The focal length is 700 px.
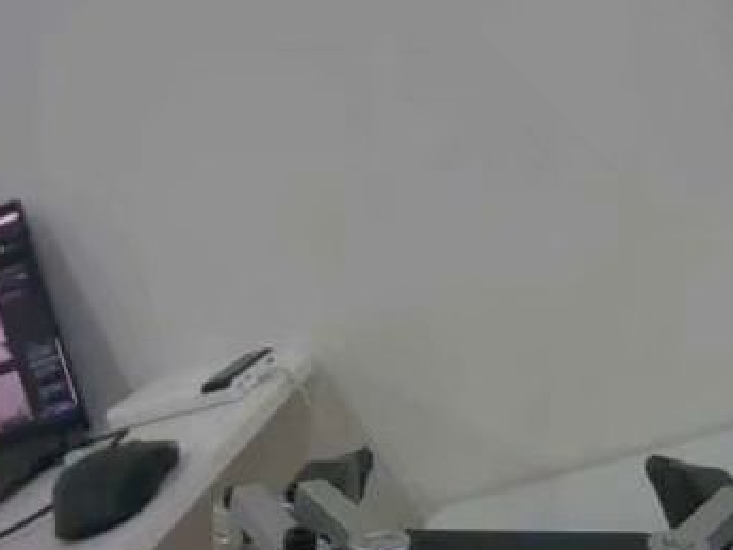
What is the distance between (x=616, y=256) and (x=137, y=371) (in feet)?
1.728

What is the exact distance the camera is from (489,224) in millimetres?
663

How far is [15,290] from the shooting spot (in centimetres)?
79.6

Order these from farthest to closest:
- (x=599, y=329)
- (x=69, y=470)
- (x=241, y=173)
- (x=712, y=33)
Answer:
(x=241, y=173) > (x=599, y=329) > (x=712, y=33) > (x=69, y=470)

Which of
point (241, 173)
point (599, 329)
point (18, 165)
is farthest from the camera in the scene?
point (18, 165)

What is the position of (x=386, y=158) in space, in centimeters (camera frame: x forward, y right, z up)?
(67.7, 2.2, 11.0)

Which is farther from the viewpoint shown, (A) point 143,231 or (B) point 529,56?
(A) point 143,231

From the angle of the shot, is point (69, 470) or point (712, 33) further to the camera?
point (712, 33)

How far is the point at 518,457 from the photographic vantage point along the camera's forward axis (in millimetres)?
710

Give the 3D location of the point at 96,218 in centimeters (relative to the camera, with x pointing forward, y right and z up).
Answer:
(78.0, -27.3, 5.8)

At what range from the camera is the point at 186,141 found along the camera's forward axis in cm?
73.2

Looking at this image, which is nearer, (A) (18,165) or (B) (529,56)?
(B) (529,56)

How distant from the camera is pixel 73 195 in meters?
0.782

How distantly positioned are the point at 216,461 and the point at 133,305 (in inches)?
11.37

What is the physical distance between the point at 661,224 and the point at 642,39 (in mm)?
166

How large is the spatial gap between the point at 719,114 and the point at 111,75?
22.78 inches

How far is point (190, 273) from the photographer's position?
76.5 centimetres

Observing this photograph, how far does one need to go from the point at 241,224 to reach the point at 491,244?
252 mm

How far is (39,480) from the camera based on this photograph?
68.3cm

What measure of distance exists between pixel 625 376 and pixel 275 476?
1.301 feet

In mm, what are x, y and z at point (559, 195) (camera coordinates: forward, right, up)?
(637, 180, 75)

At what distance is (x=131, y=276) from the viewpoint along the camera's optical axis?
0.786 m

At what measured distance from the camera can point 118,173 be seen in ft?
2.497
